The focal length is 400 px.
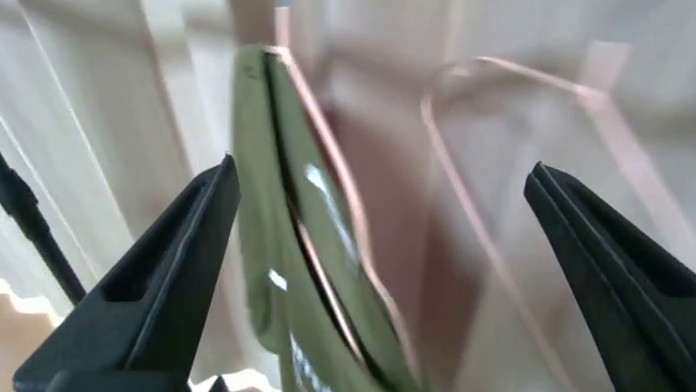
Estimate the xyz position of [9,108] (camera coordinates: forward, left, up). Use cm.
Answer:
(50.8, 42.7, 11.1)

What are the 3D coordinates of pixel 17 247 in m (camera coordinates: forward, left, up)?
(0.757, 0.619, -0.097)

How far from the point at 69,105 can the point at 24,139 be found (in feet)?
0.255

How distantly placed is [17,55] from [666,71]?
0.670 metres

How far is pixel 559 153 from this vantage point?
0.387 m

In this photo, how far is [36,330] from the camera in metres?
1.037

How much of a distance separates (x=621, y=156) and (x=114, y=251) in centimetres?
75.6

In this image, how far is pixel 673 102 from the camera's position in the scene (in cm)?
31.9

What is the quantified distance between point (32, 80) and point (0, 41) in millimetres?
51

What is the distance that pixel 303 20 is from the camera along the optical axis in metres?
0.349

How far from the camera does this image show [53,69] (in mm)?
501

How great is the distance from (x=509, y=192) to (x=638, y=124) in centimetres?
13.3

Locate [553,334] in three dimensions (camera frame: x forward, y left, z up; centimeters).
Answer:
(53.8, -28.0, -18.8)

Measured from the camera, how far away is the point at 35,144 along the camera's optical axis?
54.6 cm

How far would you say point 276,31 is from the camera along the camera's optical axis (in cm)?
36.2

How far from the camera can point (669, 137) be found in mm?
335

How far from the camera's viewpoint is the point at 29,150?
54.8 centimetres

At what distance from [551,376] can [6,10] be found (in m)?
0.855
